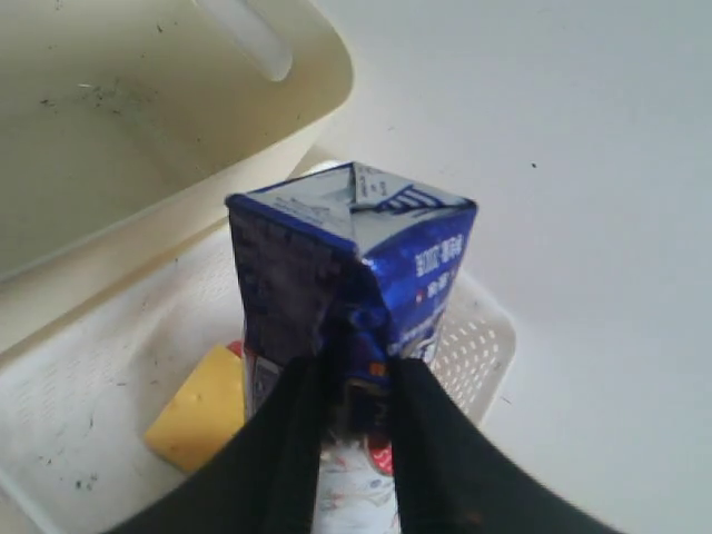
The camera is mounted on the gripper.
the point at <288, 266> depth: 9.9 cm.
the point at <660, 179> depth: 23.0 cm.
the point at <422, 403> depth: 8.6 cm.
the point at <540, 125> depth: 24.6 cm.
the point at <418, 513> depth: 6.4 cm.
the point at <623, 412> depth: 29.1 cm.
